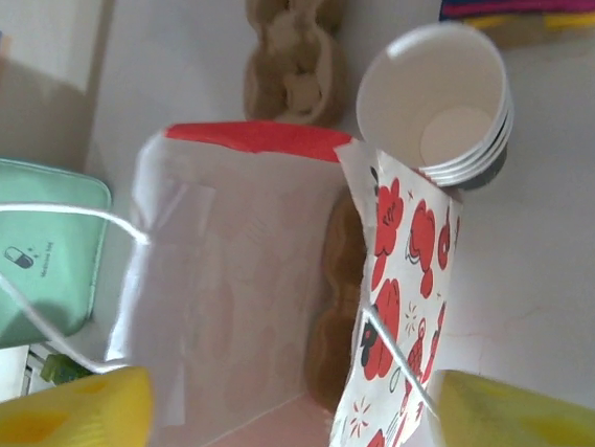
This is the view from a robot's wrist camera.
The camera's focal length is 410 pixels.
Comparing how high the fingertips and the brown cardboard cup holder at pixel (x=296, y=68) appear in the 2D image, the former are lower.
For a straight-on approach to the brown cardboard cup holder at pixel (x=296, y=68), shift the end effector 0.3 cm to the right and 3.9 cm up.
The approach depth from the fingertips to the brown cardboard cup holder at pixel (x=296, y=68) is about 40.8 cm.
